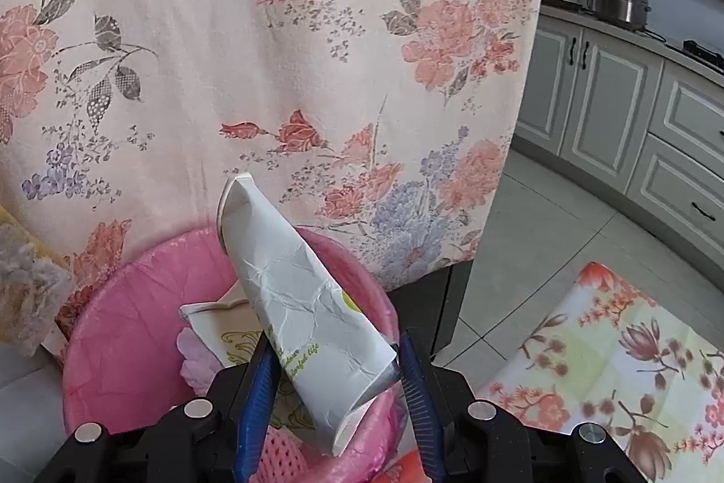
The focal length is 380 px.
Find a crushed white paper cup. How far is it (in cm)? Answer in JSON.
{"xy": [334, 357], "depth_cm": 9.7}
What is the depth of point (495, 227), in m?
1.354
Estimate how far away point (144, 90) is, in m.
0.247
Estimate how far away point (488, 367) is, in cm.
92.2
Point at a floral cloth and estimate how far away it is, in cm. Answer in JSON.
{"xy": [115, 31], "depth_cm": 20.7}
